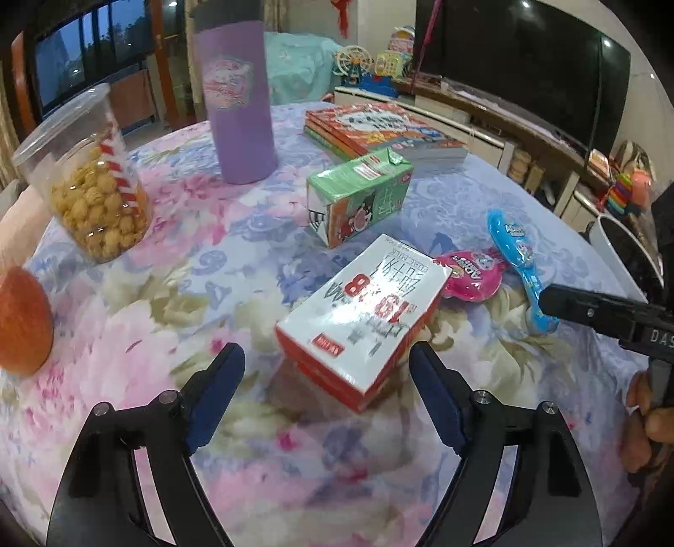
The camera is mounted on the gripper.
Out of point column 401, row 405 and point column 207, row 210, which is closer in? point column 401, row 405
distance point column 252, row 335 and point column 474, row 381 about 12.5 centimeters
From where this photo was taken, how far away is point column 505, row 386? about 11.2 centimeters
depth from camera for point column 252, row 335 about 13.7 centimeters
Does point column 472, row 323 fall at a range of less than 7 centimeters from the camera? no
